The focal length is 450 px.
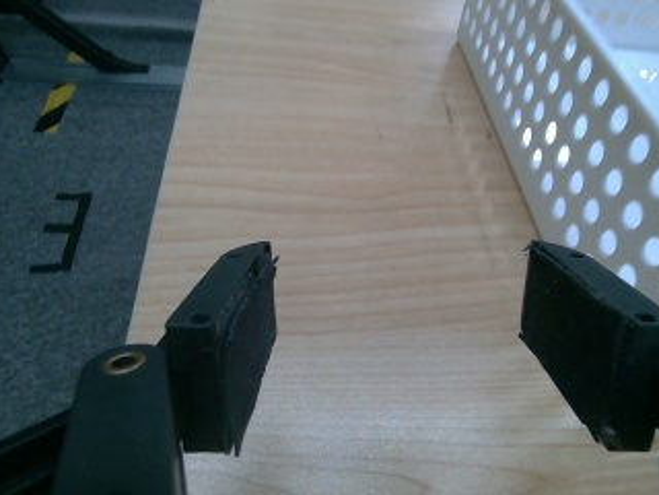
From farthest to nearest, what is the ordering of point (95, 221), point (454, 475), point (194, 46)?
point (95, 221) > point (194, 46) > point (454, 475)

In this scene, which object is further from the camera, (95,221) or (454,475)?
(95,221)

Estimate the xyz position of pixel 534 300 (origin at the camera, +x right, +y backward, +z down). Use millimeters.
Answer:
(44, -93, 11)

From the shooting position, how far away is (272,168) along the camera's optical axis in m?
0.22

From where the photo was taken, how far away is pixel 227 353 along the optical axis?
7.1 centimetres

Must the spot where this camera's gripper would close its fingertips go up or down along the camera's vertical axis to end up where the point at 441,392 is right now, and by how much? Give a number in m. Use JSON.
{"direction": "down", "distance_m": 0.045}

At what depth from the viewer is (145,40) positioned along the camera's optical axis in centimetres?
137.3

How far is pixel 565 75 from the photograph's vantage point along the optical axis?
0.18m

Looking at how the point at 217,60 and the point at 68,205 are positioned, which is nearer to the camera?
the point at 217,60

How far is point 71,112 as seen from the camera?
1168mm

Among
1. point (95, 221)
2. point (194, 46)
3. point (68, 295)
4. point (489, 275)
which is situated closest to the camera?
point (489, 275)

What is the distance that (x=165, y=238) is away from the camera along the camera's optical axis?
19.2 centimetres

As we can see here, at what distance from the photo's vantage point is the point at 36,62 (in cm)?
127.1

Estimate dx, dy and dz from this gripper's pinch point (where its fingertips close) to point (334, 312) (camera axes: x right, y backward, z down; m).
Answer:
(-0.014, -0.064, 0.018)

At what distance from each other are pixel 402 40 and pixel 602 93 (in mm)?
174

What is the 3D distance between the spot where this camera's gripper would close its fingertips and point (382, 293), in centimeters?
7.1

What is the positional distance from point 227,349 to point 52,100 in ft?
4.53

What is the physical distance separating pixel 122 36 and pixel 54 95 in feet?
0.95

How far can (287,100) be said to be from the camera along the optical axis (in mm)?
252

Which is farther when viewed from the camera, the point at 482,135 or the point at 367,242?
the point at 482,135

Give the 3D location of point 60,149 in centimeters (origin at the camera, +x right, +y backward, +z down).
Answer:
(-63.5, -108.9, -23.2)

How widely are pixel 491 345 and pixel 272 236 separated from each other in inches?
3.98

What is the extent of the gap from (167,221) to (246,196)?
0.116 feet

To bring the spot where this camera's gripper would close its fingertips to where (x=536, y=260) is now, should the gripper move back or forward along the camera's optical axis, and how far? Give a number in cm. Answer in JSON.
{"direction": "back", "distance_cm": 2.1}

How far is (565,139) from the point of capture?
0.602ft

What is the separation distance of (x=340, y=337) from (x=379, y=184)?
0.276 feet

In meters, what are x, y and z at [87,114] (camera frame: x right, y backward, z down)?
(-0.613, -1.165, -0.338)
